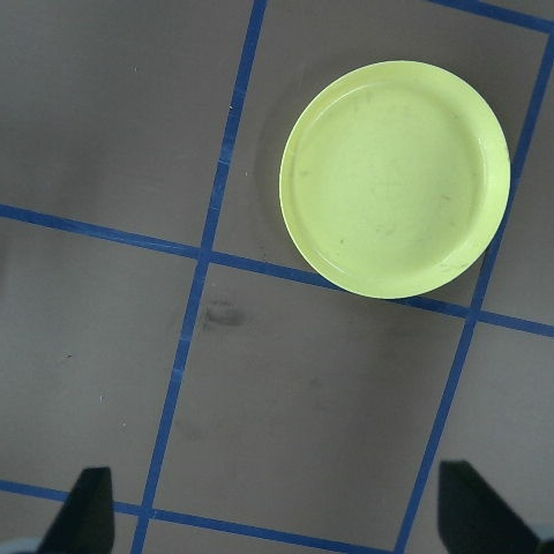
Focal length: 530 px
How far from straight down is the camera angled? ~12 deg
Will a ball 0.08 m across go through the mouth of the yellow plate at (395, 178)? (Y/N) Y
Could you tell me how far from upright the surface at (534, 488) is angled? ~90 deg
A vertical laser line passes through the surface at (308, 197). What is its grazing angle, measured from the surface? ~87 deg
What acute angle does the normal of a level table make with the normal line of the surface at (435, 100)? ~23 deg
